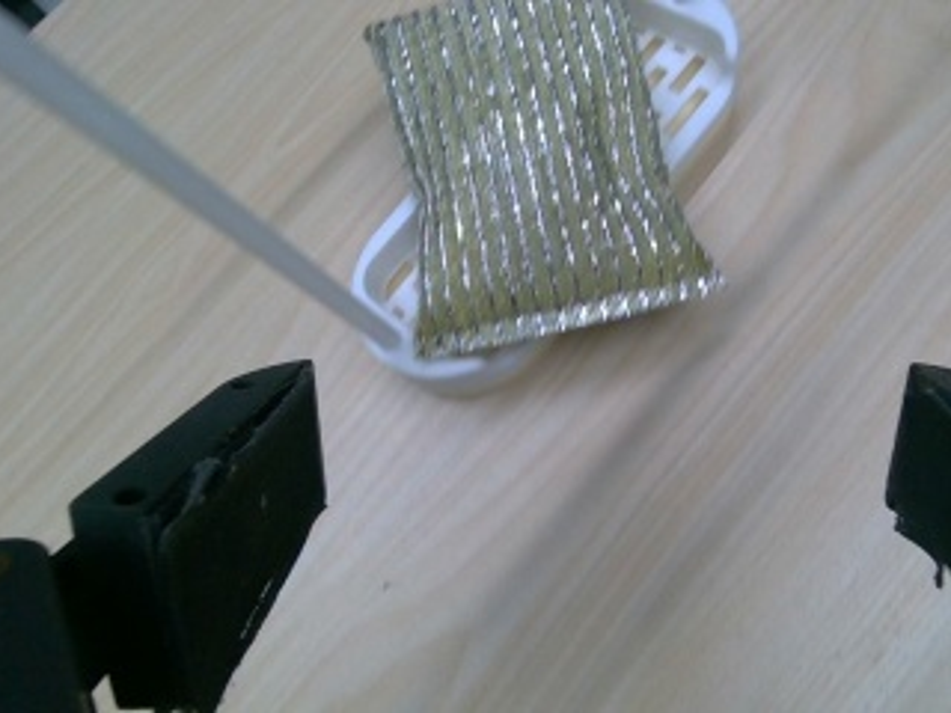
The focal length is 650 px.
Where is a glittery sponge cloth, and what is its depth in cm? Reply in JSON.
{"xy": [563, 251], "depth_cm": 19.6}
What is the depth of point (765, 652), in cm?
18.5
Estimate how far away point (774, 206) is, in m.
0.221
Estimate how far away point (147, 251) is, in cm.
26.6
